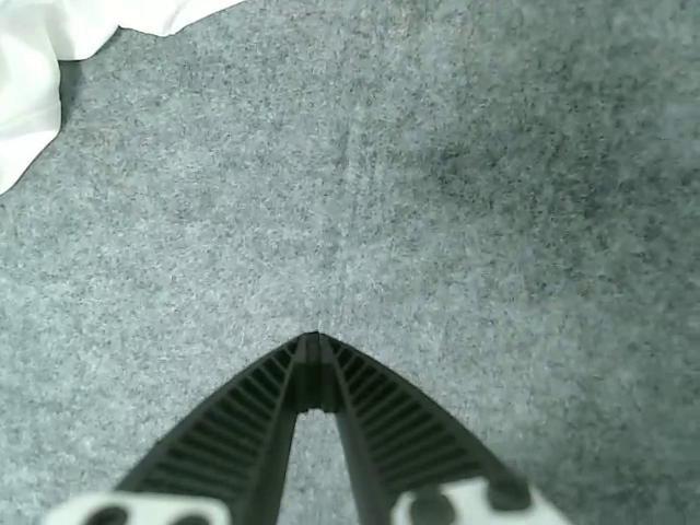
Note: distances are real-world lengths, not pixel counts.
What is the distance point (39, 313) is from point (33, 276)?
0.055 feet

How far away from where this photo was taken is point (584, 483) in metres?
0.213

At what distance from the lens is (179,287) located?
0.213m

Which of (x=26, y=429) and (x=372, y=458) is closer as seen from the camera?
(x=372, y=458)

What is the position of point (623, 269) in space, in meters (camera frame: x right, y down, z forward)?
(0.109, 0.003, 0.196)

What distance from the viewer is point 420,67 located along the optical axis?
18.9cm

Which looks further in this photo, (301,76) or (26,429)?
(26,429)

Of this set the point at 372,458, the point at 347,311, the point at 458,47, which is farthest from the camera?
the point at 347,311

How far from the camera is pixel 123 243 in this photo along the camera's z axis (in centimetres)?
21.2

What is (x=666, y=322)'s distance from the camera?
199mm

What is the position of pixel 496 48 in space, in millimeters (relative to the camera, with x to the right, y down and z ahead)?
(56, -80, 186)

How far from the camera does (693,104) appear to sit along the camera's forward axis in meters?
0.184

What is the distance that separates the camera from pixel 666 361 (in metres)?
0.201

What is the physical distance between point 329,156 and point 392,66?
1.64 inches

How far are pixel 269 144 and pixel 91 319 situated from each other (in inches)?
4.39

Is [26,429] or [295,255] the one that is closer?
[295,255]

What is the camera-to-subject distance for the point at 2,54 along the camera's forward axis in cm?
19.2

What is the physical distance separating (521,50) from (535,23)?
0.011 m

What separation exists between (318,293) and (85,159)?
0.113 meters

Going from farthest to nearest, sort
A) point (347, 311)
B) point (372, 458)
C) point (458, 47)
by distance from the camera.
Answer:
point (347, 311)
point (458, 47)
point (372, 458)

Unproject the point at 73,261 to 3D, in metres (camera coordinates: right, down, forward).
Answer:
(-0.119, -0.001, 0.216)

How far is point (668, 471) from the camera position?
8.21 inches

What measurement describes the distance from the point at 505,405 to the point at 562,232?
0.248 ft
